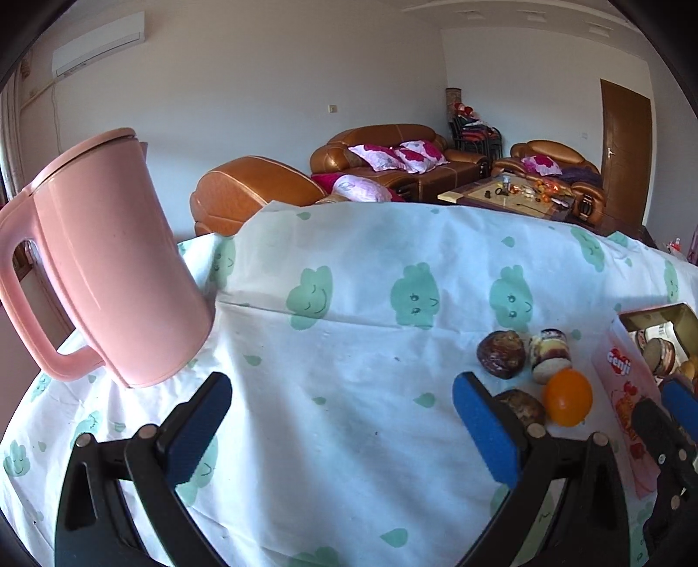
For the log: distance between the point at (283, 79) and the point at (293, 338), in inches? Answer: 103.1 in
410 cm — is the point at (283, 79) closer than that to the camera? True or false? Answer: true
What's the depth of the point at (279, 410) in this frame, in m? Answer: 0.162 m
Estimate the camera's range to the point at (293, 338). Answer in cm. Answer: 21.7 cm
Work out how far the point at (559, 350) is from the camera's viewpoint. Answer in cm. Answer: 13.5 cm
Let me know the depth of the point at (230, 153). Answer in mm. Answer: 1854 mm
